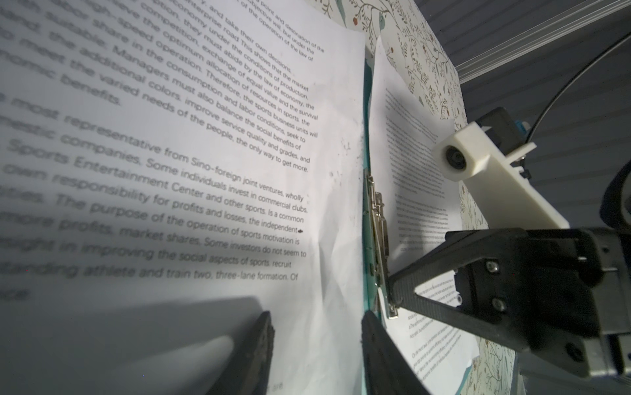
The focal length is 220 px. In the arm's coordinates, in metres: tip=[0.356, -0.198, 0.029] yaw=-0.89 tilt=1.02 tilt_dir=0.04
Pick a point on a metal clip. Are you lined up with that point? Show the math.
Metal clip: at (378, 220)
Going straight down, the gripper lands at: (289, 319)
Error right in the picture ≈ 0.082 m
Error up in the picture ≈ 0.055 m
Picture right, in the arm's axes = (cos(yaw), sin(yaw)) = (cos(-0.89), sin(-0.89)) = (0.629, -0.777)
Picture up, in the arm's axes = (-sin(yaw), cos(yaw)) = (0.777, 0.629)
Move = error right · picture right + error up · picture up = 0.082 · (0.629, -0.777) + 0.055 · (0.777, 0.629) = (0.094, -0.029) m
Goal = tip + move = (0.356, -0.198) + (0.094, -0.029) = (0.450, -0.227) m
Distance to move = √(0.094² + (-0.029)²) = 0.098 m
Lined up (within 0.02 m)? 0.098 ≥ 0.02, so no
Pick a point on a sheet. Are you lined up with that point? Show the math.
Sheet: at (180, 121)
Going straight down, the gripper lands at: (289, 319)
Error right in the picture ≈ -0.057 m
Error up in the picture ≈ 0.074 m
Picture right, in the arm's axes = (cos(yaw), sin(yaw)) = (cos(-0.89), sin(-0.89)) = (0.629, -0.777)
Picture up, in the arm's axes = (-sin(yaw), cos(yaw)) = (0.777, 0.629)
Move = error right · picture right + error up · picture up = -0.057 · (0.629, -0.777) + 0.074 · (0.777, 0.629) = (0.022, 0.091) m
Goal = tip + move = (0.356, -0.198) + (0.022, 0.091) = (0.378, -0.107) m
Distance to move = √(0.022² + 0.091²) = 0.094 m
Lined up (within 0.02 m)? 0.094 ≥ 0.02, so no
